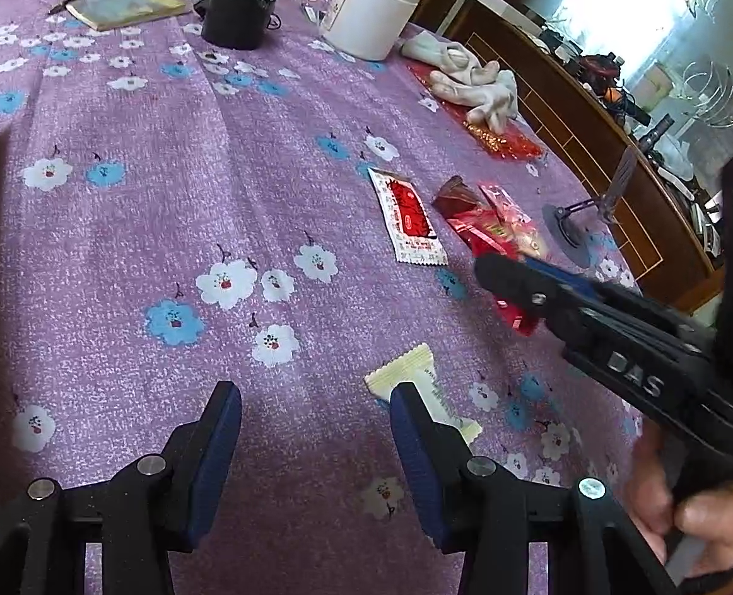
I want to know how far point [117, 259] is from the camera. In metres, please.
0.140 metres

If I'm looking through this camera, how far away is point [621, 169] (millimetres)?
299 millimetres

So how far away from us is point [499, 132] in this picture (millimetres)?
406 millimetres

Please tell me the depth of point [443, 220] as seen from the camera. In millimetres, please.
265 millimetres

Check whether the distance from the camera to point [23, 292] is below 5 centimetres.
nope

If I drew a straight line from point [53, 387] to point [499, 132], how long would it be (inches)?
18.3 inches

